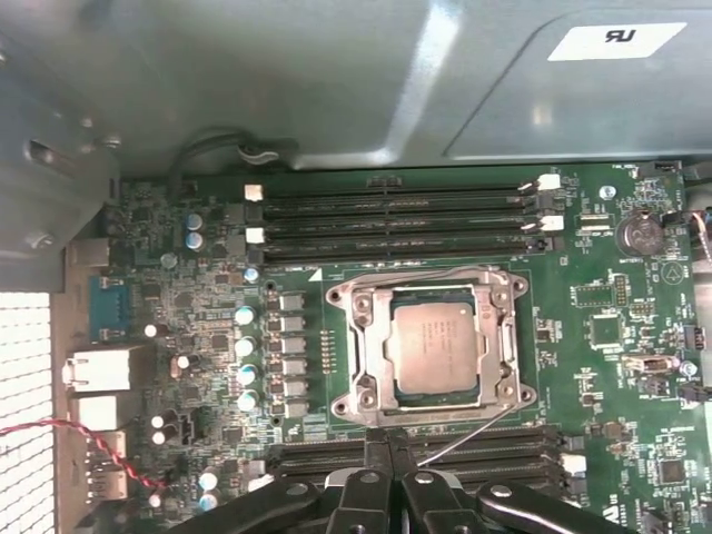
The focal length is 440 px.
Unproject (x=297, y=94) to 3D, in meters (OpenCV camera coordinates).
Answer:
(-0.021, -0.062, 0.153)

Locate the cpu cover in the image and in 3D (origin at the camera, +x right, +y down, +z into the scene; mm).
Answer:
(504, 347), at (73, 37, 217)

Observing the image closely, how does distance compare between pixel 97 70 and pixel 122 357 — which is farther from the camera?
pixel 122 357

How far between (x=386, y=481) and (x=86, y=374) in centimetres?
14.7

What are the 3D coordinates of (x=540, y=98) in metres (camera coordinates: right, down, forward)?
(0.066, -0.062, 0.156)

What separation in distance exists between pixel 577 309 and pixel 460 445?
0.092 metres

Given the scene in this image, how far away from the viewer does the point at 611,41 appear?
0.401 feet

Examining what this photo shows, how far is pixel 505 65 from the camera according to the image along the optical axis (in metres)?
0.132

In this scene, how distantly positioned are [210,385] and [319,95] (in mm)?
145

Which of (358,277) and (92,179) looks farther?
(358,277)

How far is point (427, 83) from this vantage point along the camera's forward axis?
14.4cm

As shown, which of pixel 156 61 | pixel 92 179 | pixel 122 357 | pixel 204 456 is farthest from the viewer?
pixel 204 456

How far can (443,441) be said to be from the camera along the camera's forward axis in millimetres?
215

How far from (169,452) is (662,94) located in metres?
0.258

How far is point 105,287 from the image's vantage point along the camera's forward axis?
0.691ft

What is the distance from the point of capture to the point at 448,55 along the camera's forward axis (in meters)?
0.126

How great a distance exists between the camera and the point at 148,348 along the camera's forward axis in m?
0.207

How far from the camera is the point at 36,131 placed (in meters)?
0.131
